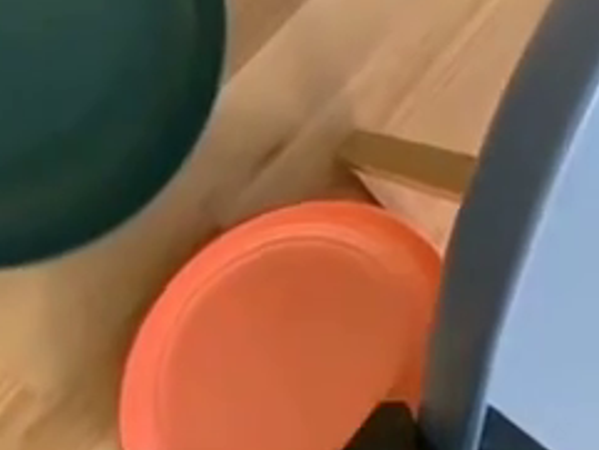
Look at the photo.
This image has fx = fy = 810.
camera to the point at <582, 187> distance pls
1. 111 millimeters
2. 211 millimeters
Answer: 1. 111 millimeters
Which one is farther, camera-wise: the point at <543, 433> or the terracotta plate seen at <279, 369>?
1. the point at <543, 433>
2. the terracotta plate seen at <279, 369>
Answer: 2. the terracotta plate seen at <279, 369>
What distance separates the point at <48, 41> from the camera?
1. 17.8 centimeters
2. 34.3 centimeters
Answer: 2. 34.3 centimeters
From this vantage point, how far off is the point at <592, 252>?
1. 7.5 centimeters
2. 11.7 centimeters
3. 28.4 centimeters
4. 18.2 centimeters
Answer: 2. 11.7 centimeters
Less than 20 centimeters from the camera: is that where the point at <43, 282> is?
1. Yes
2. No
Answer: 2. No
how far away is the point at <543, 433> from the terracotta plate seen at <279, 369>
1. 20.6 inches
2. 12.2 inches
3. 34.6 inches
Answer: 2. 12.2 inches
